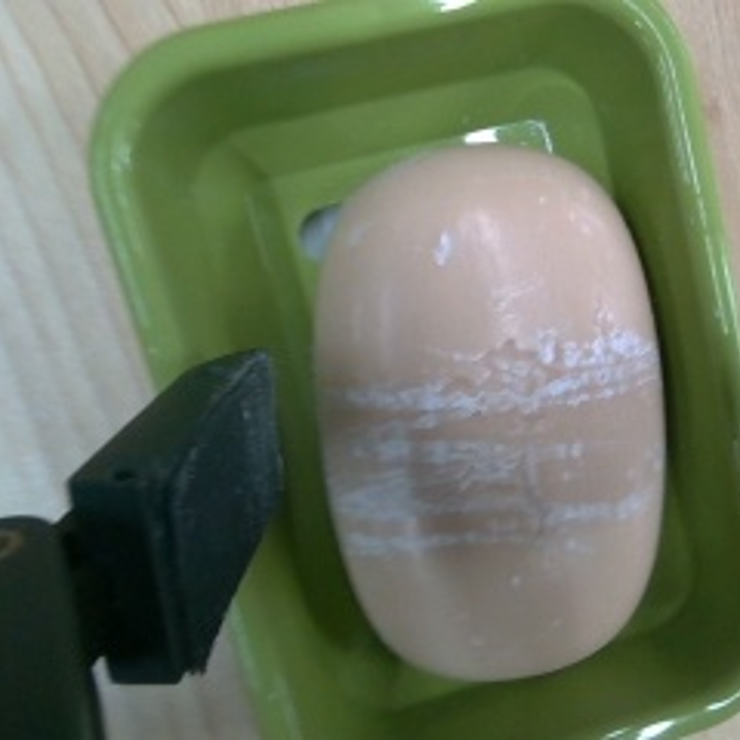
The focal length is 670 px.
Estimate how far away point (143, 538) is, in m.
0.063
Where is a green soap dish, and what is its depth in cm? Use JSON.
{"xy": [275, 103], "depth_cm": 10.9}
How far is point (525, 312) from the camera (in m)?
0.081
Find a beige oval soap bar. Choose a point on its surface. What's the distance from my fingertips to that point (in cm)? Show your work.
Where the fingertips would meet: pixel (529, 421), depth: about 11.2 cm
Beige oval soap bar: pixel (488, 353), depth: about 8.0 cm
Ahead = object depth - fingertip depth = 8.0 - 11.2 = -3.2 cm
Right of the fingertips: about -0.7 cm
Down from the fingertips: about -1.0 cm
Distance = sqrt(ahead^2 + right^2 + down^2) = sqrt((-3.2)^2 + (-0.7)^2 + (-1.0)^2) = 3.4 cm
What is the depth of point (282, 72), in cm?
9.9
